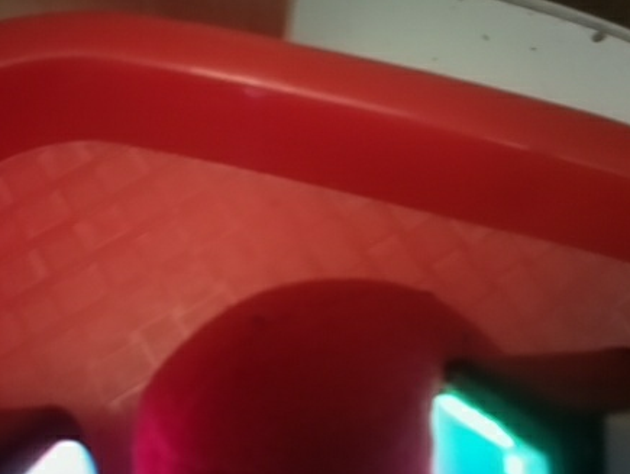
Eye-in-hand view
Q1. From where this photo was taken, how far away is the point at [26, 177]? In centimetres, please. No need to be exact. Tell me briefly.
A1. Roughly 9 cm from the viewpoint.

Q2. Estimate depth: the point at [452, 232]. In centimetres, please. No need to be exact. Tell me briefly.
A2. Close to 9 cm.

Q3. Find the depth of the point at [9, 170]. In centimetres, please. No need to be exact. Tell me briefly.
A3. Roughly 9 cm.

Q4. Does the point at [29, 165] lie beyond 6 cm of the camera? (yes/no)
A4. Yes

